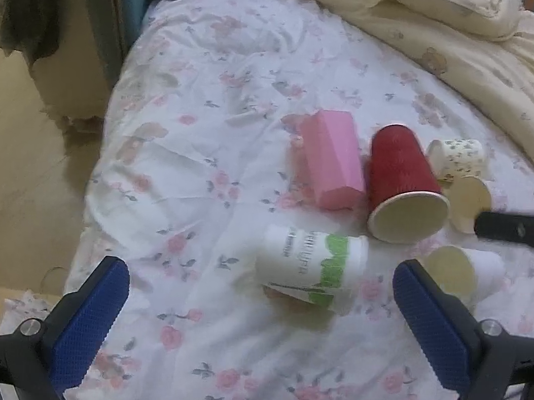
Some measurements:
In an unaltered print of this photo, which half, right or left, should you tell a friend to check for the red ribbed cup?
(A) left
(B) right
B
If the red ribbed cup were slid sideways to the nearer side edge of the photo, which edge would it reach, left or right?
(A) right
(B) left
A
